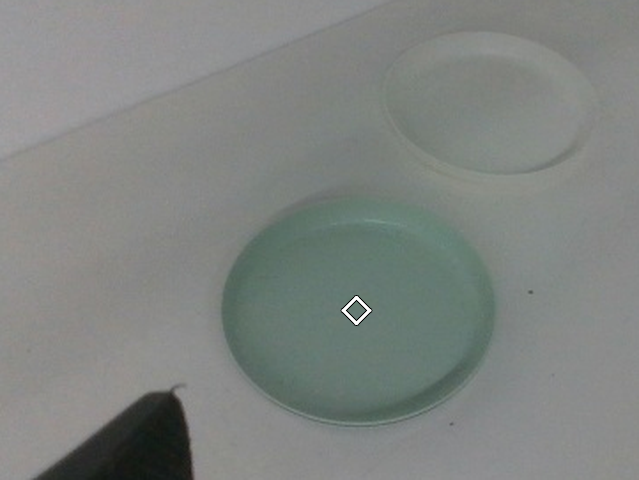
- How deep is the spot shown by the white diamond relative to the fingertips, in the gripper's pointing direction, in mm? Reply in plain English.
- It's 398 mm.
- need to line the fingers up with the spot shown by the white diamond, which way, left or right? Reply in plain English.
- Confirmed: left.
